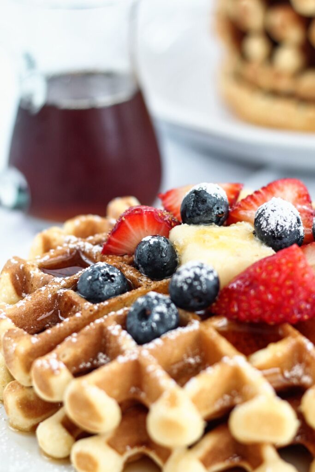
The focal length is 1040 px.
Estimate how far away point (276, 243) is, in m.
0.332
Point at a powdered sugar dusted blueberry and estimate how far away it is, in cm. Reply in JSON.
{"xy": [278, 224], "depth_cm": 33.0}
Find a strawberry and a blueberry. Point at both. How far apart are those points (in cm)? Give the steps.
Strawberry: pixel (180, 193), depth: about 37.5 cm
Blueberry: pixel (151, 317), depth: about 31.2 cm
Gap across the image: about 4.1 cm
Depth gap = 37.5 - 31.2 = 6.3 cm
Distance = sqrt(gap across the image^2 + depth gap^2) = sqrt(4.1^2 + 6.3^2) = 7.5 cm
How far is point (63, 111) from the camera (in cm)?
50.5
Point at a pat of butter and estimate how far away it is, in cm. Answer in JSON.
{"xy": [220, 247], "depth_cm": 33.1}
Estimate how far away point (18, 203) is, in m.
0.529
